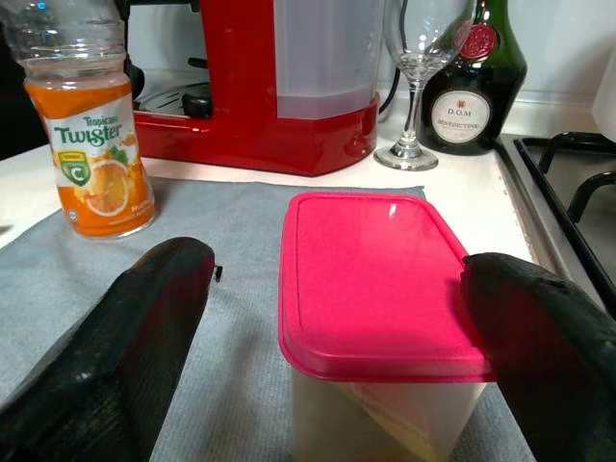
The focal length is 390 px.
Compute the depth of the spot at pixel 329,31 in camera coordinates. I need it in centimeters. Just the number. Answer: 30.4
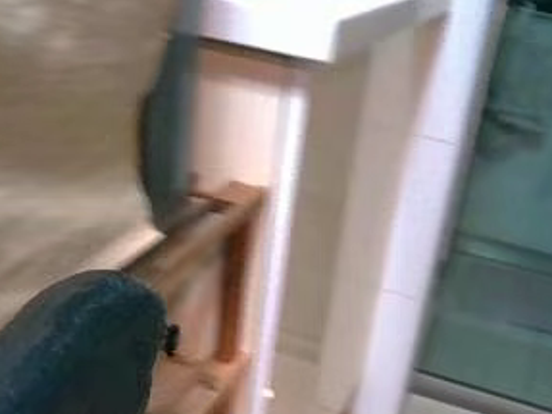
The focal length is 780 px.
Compute the depth of the spot at pixel 354,368 in camera coordinates. I need it in centimeters. Just the number. Answer: 119.1
